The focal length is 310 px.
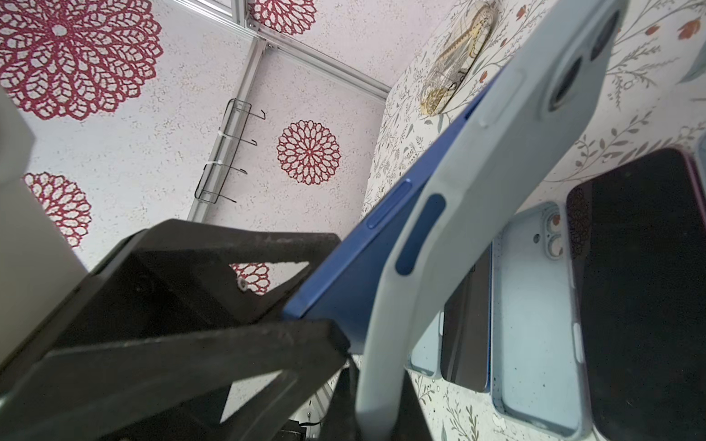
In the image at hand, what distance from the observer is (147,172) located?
28.28 inches

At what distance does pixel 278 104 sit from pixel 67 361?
32.19 inches

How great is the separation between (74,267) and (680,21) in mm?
344

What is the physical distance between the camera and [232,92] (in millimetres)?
788

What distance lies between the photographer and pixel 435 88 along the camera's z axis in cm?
44.9

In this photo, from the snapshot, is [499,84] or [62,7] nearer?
[499,84]

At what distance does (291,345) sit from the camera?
3.19 inches

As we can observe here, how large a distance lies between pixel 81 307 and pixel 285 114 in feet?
2.570

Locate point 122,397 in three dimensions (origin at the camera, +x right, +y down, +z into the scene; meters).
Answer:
(-0.053, 0.038, 0.076)

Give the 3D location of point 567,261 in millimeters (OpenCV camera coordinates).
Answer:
(152, 27, 204)

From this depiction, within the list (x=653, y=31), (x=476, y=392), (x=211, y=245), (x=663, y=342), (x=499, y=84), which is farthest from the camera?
(x=476, y=392)

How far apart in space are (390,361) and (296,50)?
89.9 cm

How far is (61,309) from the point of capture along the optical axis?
4.26 inches

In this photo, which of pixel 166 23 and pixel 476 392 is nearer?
pixel 476 392

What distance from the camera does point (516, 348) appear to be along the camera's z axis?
9.04 inches

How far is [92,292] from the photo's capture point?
10.8 cm

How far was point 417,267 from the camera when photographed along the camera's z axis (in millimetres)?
75

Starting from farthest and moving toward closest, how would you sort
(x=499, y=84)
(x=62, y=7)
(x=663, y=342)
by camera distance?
(x=62, y=7), (x=663, y=342), (x=499, y=84)

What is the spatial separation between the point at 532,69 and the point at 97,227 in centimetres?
83.9

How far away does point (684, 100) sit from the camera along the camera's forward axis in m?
0.162

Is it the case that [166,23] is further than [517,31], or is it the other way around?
[166,23]

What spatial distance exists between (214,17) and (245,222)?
0.494 meters

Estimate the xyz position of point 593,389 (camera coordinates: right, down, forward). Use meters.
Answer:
(0.140, 0.091, 0.168)
